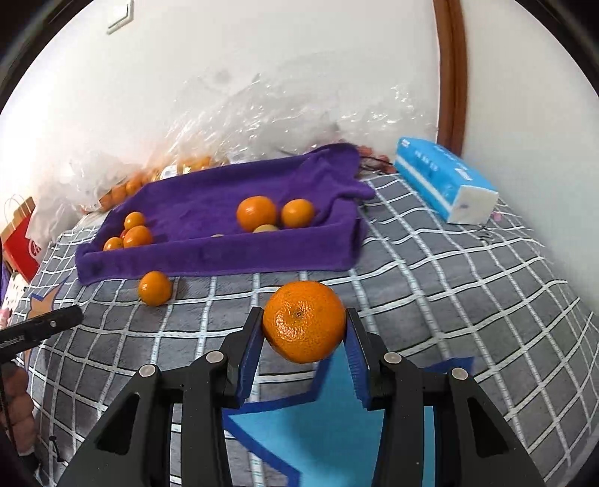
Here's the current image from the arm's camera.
distance between the spot at pixel (169, 326) and the orange near (304, 321): 13.3cm
front-most of the orange near (304, 321), the spot at pixel (262, 151): the orange near (304, 321)
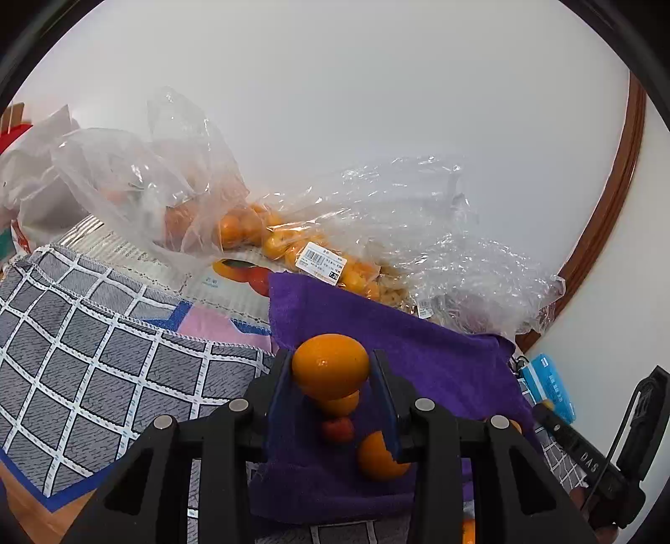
distance between the spot at pixel (296, 142) and the spot at pixel (438, 144): 21.5cm
front-most of the spot at pixel (151, 127), the spot at pixel (495, 331): the spot at pixel (151, 127)
